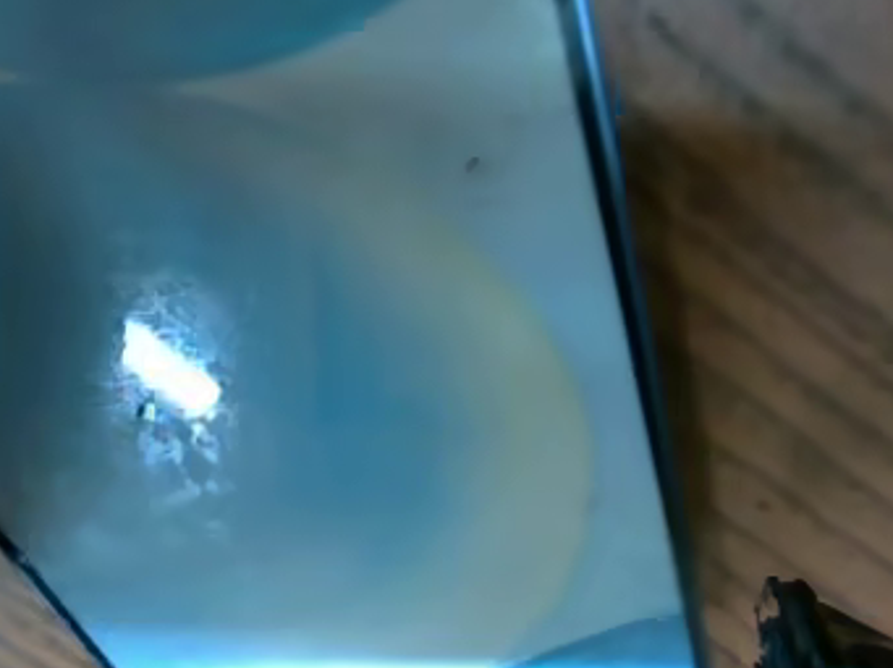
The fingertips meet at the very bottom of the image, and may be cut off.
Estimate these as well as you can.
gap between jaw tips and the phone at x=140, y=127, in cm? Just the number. 5.9
